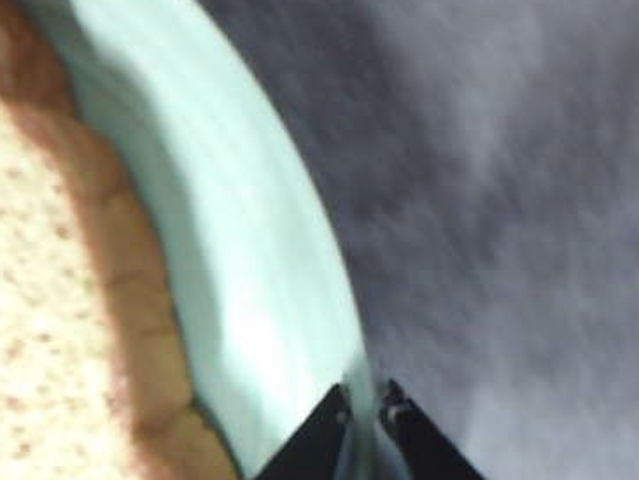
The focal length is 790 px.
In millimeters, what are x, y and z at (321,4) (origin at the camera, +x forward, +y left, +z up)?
(137, 0, 41)

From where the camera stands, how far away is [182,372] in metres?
0.154

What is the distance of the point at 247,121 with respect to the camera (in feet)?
0.457

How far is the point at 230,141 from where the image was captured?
0.473 ft

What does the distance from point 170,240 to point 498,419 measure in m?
0.071

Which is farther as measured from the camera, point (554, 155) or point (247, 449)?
point (247, 449)

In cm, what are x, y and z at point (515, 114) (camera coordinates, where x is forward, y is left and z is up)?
(13.0, -3.3, 2.1)

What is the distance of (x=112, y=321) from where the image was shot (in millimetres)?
140

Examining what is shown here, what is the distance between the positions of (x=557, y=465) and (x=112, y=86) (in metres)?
0.108

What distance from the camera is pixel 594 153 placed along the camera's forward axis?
5.02 inches

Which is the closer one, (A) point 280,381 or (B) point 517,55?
(B) point 517,55

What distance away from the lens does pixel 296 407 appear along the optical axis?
151mm

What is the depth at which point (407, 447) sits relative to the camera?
0.342 feet

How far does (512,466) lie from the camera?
0.143 meters

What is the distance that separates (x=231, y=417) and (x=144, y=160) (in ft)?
0.173

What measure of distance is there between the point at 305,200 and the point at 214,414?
5.1 cm

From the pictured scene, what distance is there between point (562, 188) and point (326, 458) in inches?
2.42

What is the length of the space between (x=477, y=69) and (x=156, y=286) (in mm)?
71

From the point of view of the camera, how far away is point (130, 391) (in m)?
0.141

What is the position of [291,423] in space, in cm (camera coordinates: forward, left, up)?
(15.2, 0.5, -3.5)
